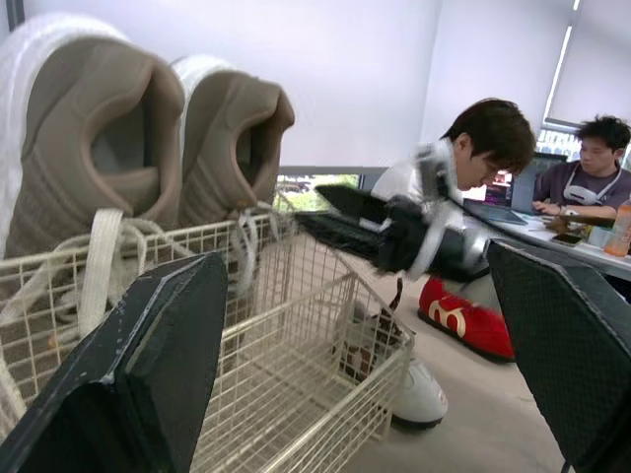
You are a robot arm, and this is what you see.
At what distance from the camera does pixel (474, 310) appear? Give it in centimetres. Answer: 51.9
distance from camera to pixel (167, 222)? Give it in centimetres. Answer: 25.5
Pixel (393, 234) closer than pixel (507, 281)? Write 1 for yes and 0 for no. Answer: 0
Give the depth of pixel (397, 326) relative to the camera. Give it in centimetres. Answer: 31.8
